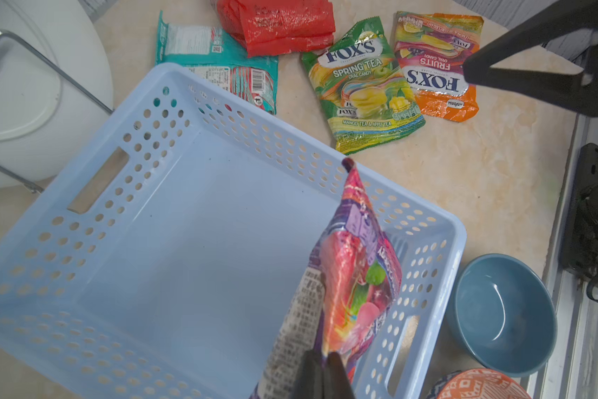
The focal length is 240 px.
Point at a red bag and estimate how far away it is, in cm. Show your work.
Location: (280, 26)
Endpoints: (224, 28), (335, 28)
Size in the image = 335 - 224 = 111 px
Physical size ~ 14.8 cm
Distance from the camera = focal length * physical size / size in the image = 240 * 14.8 / 111 = 32.0 cm
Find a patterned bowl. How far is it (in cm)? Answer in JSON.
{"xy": [479, 398], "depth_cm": 24.8}
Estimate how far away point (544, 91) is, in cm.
14.3
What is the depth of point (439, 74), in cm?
34.4
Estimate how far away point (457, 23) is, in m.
0.377
